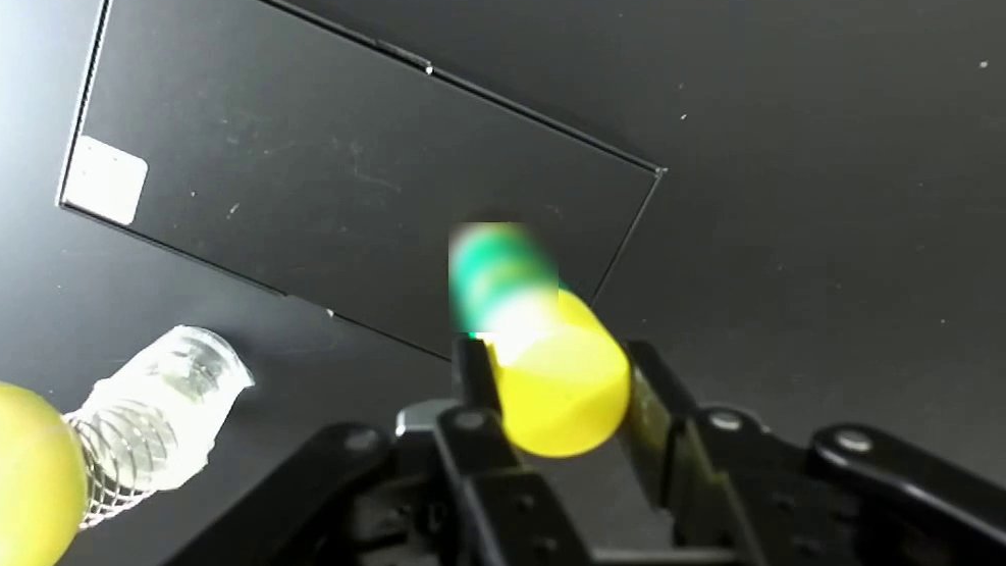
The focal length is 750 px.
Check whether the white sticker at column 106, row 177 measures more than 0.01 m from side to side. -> yes
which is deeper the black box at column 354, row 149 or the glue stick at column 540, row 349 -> the black box
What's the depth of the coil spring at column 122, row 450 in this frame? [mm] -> approximately 287 mm
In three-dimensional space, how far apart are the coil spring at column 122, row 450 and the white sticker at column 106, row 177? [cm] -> approximately 10.3 cm
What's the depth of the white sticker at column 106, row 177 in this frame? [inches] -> approximately 10.8 in
